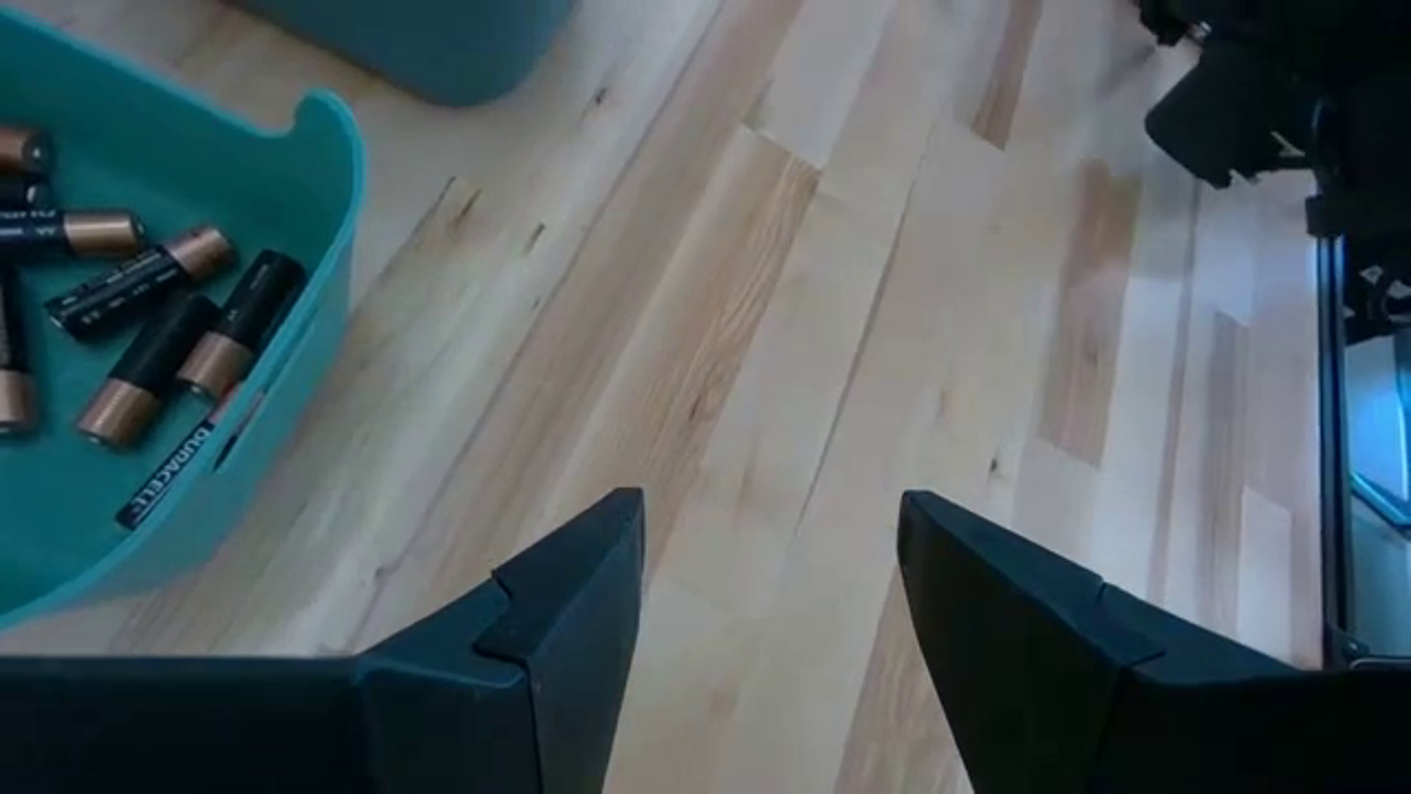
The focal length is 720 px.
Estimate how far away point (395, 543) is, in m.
0.224
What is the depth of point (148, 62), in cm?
24.5
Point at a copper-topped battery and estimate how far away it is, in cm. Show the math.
Location: (124, 406)
Opposite edges: (100, 442), (198, 296)
Apparent span = √((198 − 100)² + (442 − 296)²) = 176 px
Physical span ≈ 4.8 cm
Distance = focal length × physical span / apparent span = 720 × 4.8 / 176 = 19.6 cm
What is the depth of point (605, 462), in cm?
25.5
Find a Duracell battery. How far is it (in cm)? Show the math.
Location: (272, 285)
Opposite edges: (198, 394), (289, 258)
Apparent span = √((289 − 198)² + (394 − 258)²) = 164 px
Physical span ≈ 4.9 cm
Distance = focal length × physical span / apparent span = 720 × 4.9 / 164 = 21.5 cm
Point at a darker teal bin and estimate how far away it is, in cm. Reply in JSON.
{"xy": [453, 47], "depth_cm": 23.8}
